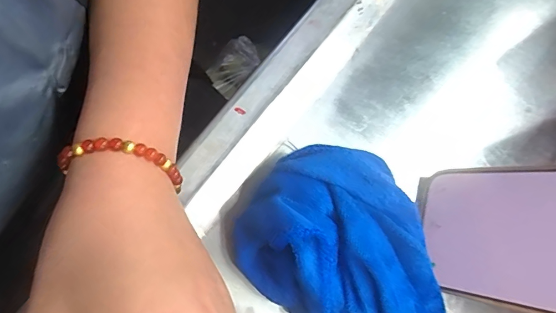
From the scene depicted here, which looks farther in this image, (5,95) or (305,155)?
(305,155)

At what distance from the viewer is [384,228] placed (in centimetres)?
23.2

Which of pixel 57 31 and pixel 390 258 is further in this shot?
pixel 390 258

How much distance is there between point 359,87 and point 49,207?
24.1cm

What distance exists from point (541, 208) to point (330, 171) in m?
0.106

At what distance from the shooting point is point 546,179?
0.232 m

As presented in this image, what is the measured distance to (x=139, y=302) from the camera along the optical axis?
14.1 centimetres

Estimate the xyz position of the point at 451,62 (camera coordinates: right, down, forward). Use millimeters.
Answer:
(121, -66, 312)

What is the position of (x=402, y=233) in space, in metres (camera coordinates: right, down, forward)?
(0.066, 0.042, 0.234)

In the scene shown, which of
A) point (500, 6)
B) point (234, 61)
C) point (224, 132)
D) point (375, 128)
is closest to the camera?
point (224, 132)

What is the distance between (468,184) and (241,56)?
73.0cm

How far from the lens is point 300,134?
11.08 inches

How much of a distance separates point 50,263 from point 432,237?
8.65 inches

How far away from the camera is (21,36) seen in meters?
0.175

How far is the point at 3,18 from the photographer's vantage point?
6.52 inches

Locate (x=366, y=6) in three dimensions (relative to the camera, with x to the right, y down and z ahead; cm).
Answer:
(6.2, -10.9, 31.1)

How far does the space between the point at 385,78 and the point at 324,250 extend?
0.150 metres

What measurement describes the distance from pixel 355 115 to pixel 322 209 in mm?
93

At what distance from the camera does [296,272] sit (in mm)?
224

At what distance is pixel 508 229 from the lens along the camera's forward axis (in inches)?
9.40

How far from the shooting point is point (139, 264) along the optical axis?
15.0cm

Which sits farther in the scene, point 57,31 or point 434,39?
point 434,39

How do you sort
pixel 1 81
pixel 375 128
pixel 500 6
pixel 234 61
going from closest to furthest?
pixel 1 81 → pixel 375 128 → pixel 500 6 → pixel 234 61
